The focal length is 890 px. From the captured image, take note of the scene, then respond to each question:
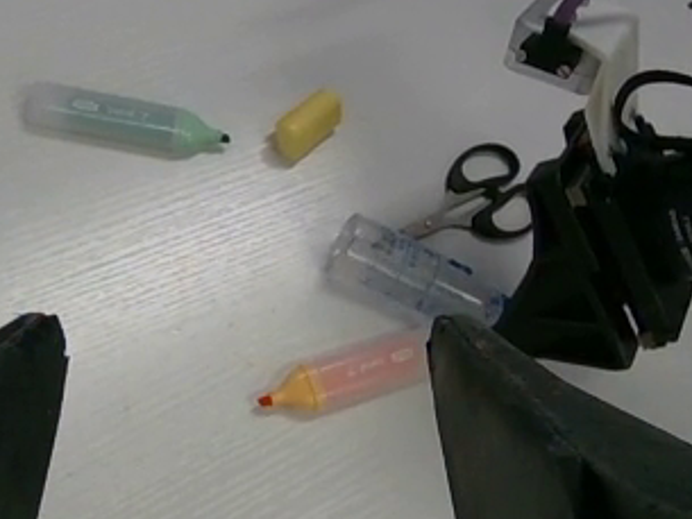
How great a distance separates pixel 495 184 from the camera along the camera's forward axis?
0.524 m

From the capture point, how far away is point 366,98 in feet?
1.688

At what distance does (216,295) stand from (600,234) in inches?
7.14

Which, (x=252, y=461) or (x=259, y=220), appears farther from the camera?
(x=259, y=220)

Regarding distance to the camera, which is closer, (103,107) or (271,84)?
(103,107)

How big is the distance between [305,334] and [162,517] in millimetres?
113

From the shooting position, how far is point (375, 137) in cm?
50.7

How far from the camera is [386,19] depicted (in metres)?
0.541

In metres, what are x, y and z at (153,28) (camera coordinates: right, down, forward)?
(-0.106, -0.127, 0.477)

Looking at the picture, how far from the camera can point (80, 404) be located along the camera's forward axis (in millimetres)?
393

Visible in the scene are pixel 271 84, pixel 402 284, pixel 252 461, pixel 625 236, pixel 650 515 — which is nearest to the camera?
pixel 650 515

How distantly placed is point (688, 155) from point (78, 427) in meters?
0.286

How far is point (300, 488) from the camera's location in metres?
0.419

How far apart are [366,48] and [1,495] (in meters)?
0.445

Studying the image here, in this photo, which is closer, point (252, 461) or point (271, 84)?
point (252, 461)

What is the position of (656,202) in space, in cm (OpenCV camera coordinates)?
(12.8, -2.4, 37.8)

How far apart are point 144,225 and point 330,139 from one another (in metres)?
0.120

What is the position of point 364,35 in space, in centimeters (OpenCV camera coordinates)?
(1.0, -13.5, 53.1)

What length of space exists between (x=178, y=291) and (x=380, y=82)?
0.182 meters

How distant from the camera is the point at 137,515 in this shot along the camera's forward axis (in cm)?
38.6

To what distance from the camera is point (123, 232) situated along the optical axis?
1.410 ft

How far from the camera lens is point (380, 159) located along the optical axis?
50.3 centimetres

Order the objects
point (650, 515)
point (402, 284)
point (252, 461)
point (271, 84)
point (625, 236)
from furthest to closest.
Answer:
1. point (271, 84)
2. point (402, 284)
3. point (252, 461)
4. point (625, 236)
5. point (650, 515)
